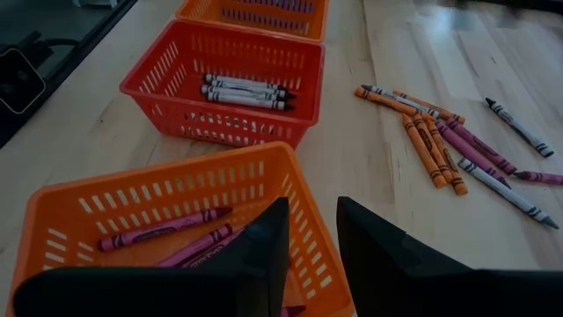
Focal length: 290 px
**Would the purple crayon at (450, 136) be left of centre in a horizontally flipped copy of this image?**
yes

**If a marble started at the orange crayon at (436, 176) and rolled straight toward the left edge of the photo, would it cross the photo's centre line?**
yes

